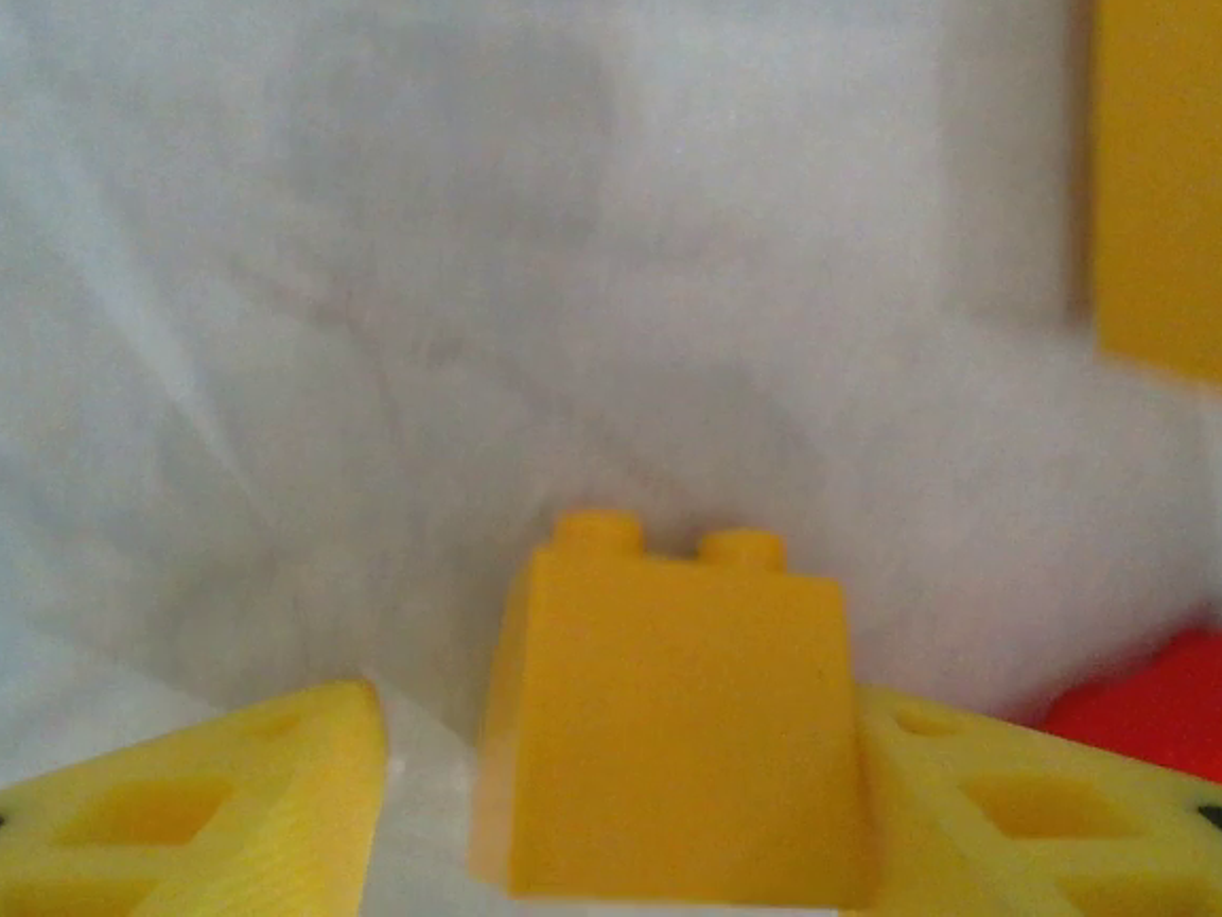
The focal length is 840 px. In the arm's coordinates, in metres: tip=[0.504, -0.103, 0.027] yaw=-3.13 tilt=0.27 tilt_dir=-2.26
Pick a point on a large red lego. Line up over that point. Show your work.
Large red lego: pixel (1197, 714)
Spot straight below the gripper: (595, 725)
Gap right in the image: about 0.068 m
Gap up in the image: about -0.001 m
Image right, in the arm's axes = (cos(yaw), sin(yaw)) = (cos(-3.13), sin(-3.13)) = (-1.000, -0.012)
Image up, in the arm's axes = (-sin(yaw), cos(yaw)) = (0.012, -1.000)
Move = gap right * image right + gap up * image up = 0.068 * (-1.000, -0.012) + (-0.001) * (0.012, -1.000) = (-0.068, 0.000) m
New position = tip + move = (0.504, -0.103) + (-0.068, 0.000) = (0.436, -0.103) m
Length of the move = sqrt((-0.068)^2 + 0.000^2) = 0.068 m
Lined up before the move (within 0.02 m)? 0.068 >= 0.02, so no
